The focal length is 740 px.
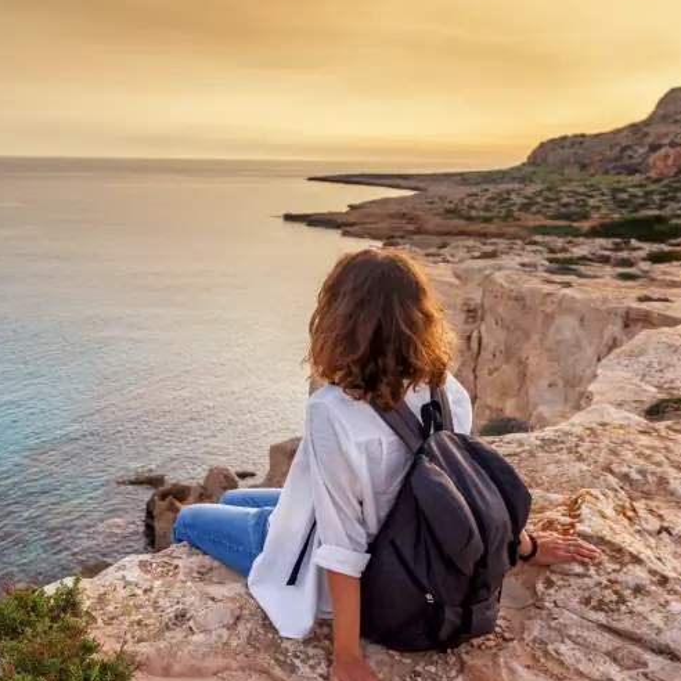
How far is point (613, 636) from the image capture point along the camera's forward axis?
413 centimetres

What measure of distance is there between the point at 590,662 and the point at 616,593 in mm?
555

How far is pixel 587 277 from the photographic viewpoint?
2055 centimetres

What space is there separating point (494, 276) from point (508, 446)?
15136 mm

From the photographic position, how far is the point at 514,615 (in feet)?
13.9

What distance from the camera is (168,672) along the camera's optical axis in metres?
3.68

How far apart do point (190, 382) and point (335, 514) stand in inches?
987

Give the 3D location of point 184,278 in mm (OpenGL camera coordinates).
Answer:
(-10548, 4150, -50453)

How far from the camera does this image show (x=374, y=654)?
374 centimetres

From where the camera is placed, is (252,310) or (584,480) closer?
(584,480)

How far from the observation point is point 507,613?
13.9 feet

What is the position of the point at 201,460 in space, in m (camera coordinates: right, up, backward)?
(-4.09, -3.52, -21.66)

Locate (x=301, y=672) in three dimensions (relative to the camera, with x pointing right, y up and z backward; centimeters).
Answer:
(-20, -166, -366)

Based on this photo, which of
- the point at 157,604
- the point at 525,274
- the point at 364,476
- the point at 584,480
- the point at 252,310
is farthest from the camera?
the point at 252,310

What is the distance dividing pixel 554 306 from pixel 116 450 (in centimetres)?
1296

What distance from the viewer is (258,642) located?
12.7 ft

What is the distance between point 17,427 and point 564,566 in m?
21.4

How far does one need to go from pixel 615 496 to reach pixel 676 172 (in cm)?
8217

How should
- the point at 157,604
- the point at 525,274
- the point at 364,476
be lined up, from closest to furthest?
the point at 364,476
the point at 157,604
the point at 525,274

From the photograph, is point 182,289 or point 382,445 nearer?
point 382,445

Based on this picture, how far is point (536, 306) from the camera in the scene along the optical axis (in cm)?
1860

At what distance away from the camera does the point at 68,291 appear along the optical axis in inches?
1730

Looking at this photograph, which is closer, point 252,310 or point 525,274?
point 525,274
